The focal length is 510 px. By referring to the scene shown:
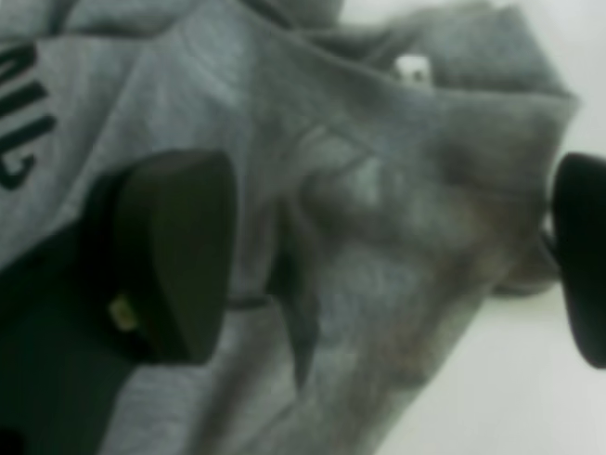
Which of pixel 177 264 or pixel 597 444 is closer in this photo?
pixel 177 264

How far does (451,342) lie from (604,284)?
0.318 feet

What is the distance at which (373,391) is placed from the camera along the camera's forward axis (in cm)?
17.3

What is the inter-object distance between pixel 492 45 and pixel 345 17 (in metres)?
0.054

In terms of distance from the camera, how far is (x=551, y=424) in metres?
0.160

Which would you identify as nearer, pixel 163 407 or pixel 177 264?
pixel 177 264

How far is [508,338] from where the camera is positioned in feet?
0.537

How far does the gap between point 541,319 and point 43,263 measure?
0.472 ft

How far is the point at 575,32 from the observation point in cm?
15.6

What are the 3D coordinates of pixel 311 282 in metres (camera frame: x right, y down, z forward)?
(0.003, 0.018, 0.169)

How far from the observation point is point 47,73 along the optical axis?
18.4 centimetres

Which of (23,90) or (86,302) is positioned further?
(23,90)

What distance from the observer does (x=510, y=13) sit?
15.9 cm

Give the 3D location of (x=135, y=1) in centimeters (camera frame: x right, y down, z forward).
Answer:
(-5.8, -8.0, 19.0)

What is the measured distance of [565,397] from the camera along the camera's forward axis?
158mm

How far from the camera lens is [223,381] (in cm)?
17.2

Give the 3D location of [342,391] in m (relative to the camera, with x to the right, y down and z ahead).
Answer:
(0.014, 0.055, 0.174)

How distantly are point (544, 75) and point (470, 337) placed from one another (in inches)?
3.63

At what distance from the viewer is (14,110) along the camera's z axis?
19.3 centimetres

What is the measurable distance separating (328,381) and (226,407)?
3.3 centimetres

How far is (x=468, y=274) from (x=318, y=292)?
4.9 cm
